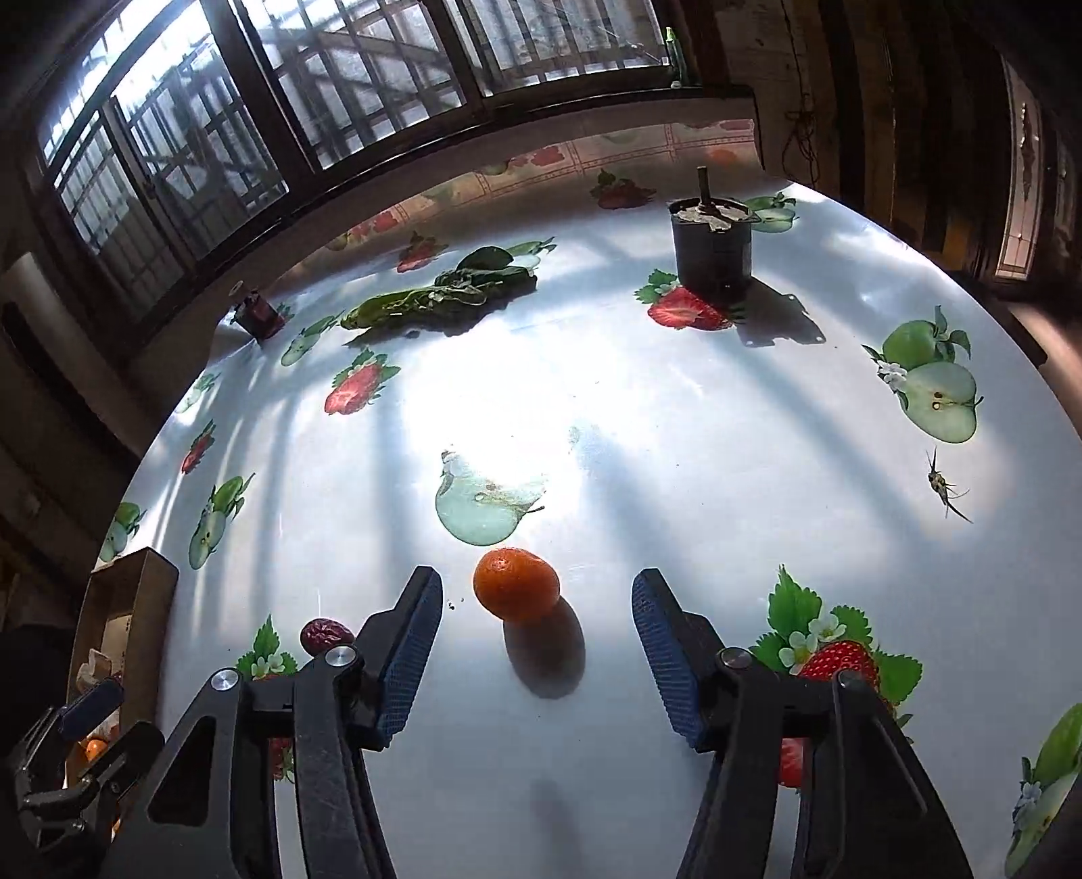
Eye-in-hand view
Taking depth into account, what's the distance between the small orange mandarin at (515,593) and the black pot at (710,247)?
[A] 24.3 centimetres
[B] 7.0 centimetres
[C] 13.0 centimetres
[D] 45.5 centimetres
[A]

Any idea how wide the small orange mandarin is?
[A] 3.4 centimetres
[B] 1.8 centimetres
[A]

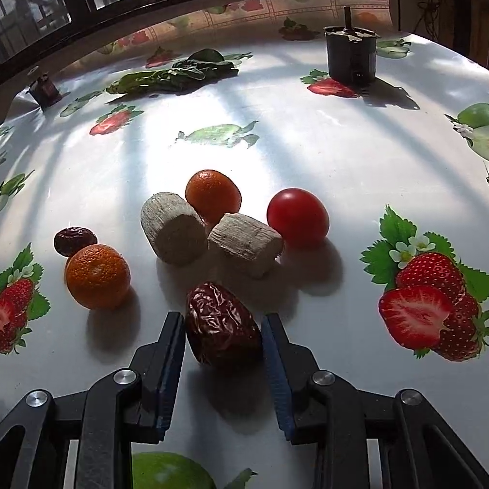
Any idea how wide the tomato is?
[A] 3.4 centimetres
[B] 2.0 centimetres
[A]

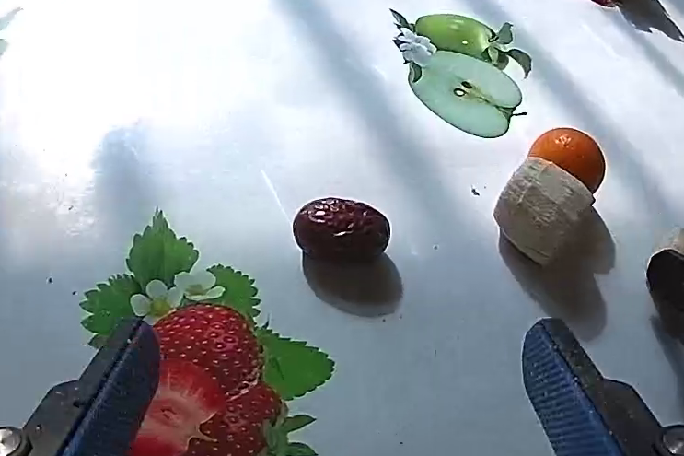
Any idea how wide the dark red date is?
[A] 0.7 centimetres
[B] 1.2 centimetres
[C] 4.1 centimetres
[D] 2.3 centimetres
[D]

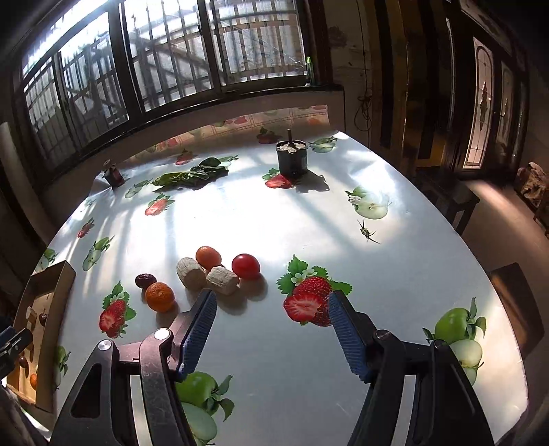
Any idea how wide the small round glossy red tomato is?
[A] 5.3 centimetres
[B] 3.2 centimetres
[B]

